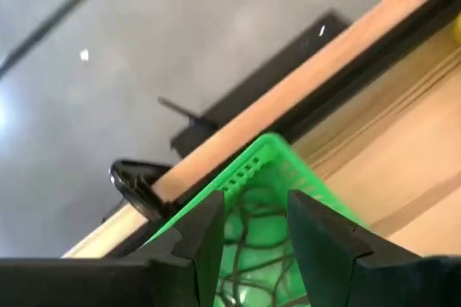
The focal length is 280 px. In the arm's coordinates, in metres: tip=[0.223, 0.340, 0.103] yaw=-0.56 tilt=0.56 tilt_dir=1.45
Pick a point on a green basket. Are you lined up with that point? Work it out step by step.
Green basket: at (267, 171)
Spot straight below the gripper: (283, 201)
Offset right in the picture ~ -0.011 m
Offset up in the picture ~ 0.023 m
Picture right, in the arm's axes = (cos(yaw), sin(yaw)) = (cos(-0.56), sin(-0.56)) = (0.847, -0.531)
Picture up, in the arm's axes = (-sin(yaw), cos(yaw)) = (0.531, 0.847)
Move = offset right * picture right + offset up * picture up = -0.011 * (0.847, -0.531) + 0.023 * (0.531, 0.847) = (0.003, 0.025) m
Goal = tip + move = (0.223, 0.340) + (0.003, 0.025) = (0.226, 0.365) m
Distance to move = sqrt(0.003**2 + 0.025**2) = 0.025 m
Lined up (within 0.02 m)? 0.025 >= 0.02, so no
